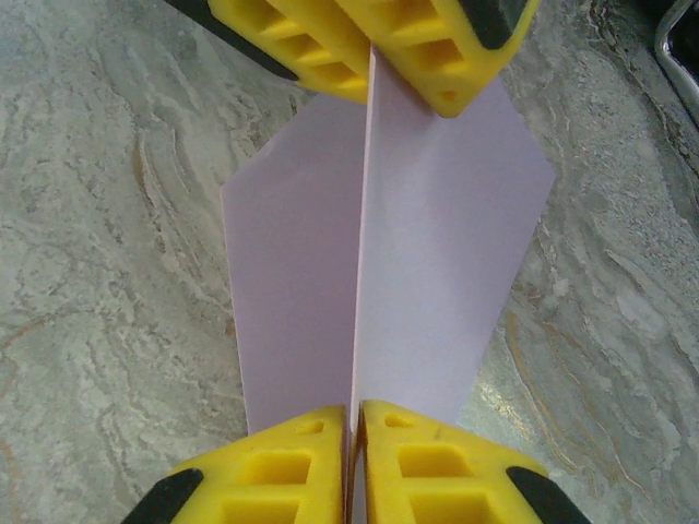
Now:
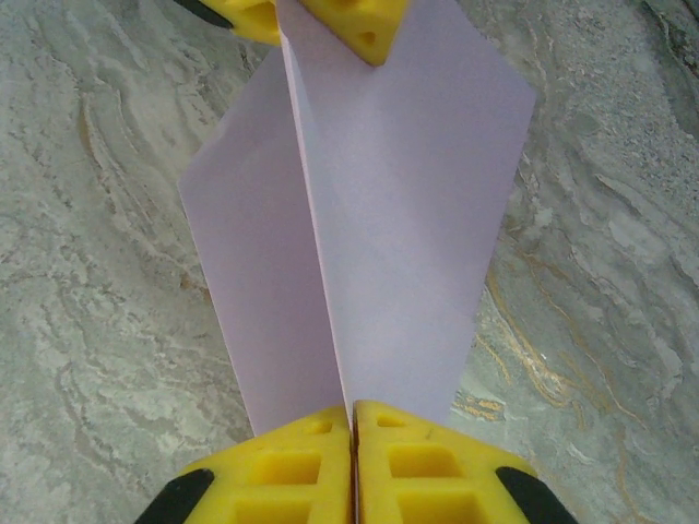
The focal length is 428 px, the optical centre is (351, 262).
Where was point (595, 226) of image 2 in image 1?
[605, 299]
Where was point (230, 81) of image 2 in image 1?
[281, 130]
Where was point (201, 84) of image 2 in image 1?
[253, 130]
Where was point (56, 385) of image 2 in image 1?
[97, 428]
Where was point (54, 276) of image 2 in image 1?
[101, 313]
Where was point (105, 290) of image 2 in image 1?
[151, 331]
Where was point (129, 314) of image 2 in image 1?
[174, 358]
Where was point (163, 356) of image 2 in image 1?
[205, 403]
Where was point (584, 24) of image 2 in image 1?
[596, 108]
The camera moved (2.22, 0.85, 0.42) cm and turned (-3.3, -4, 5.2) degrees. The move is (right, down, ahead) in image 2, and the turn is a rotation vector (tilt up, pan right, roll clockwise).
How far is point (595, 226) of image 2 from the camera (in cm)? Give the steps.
In image 1: (605, 299)
Lens distortion: small
Without the rotation = (605, 299) rotated by (3.3, 4, -5.2) degrees = (648, 250)
Parallax in x = 648 - 595 = 53 px
Pixels from centre = 648 - 351 = 297 px
Depth = (focal length * move right - pixels from centre * move ahead) / parallax = (428 * 2.22 - 297 * 0.42) / 53 = (950.16 - 124.74) / 53 = 825.42 / 53 = 15.6 cm
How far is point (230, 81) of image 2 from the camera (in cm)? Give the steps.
In image 1: (281, 130)
Lens distortion: small
Without the rotation = (281, 130) rotated by (3.3, 4, -5.2) degrees = (297, 110)
Parallax in x = 297 - 230 = 67 px
Pixels from centre = 297 - 351 = -54 px
Depth = (focal length * move right - pixels from centre * move ahead) / parallax = (428 * 2.22 - (-54) * 0.42) / 67 = (950.16 - (-22.68)) / 67 = 972.84 / 67 = 14.5 cm
